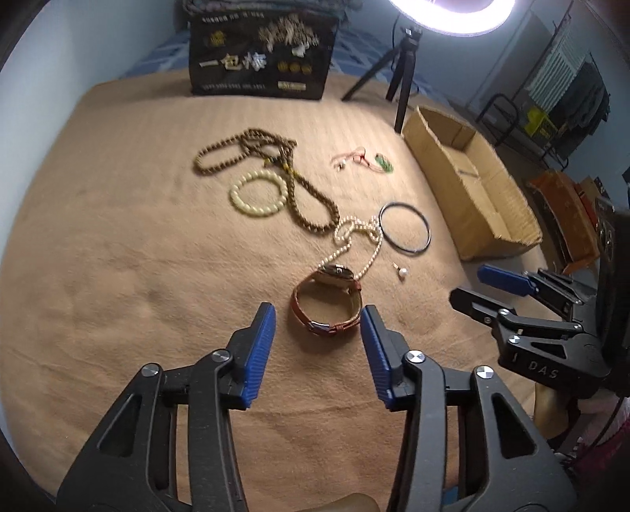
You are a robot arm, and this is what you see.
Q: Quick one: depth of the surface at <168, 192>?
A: 223 mm
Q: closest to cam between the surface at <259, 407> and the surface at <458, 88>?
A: the surface at <259, 407>
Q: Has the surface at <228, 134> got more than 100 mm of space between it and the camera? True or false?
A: true
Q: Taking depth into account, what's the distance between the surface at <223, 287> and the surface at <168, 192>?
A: 127 mm
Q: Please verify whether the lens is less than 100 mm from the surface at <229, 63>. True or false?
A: false
